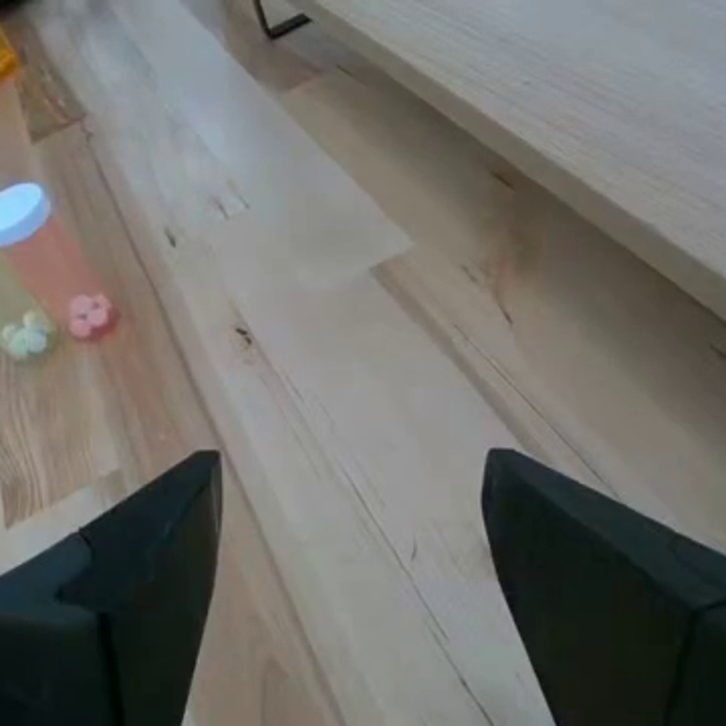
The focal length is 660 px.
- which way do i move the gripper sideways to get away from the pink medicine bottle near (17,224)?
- Right.
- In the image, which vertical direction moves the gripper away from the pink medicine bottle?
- Down.
